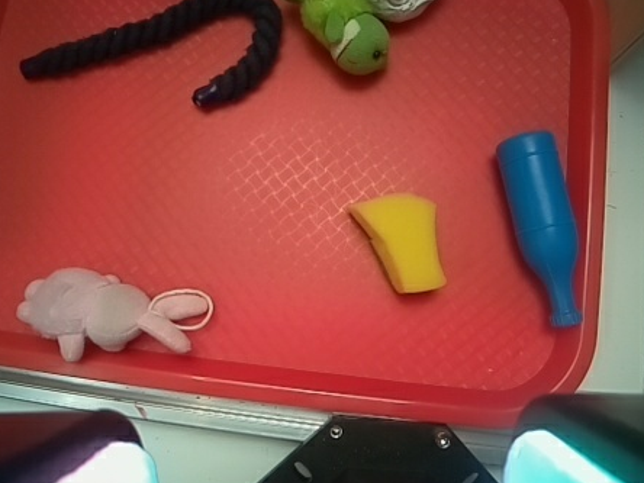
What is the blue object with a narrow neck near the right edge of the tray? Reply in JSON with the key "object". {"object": "bottle"}
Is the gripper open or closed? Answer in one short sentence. The gripper is open.
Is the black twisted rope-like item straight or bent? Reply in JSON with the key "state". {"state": "bent"}
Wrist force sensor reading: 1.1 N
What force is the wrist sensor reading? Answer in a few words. 1.1 N
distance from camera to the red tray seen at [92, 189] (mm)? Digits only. 313
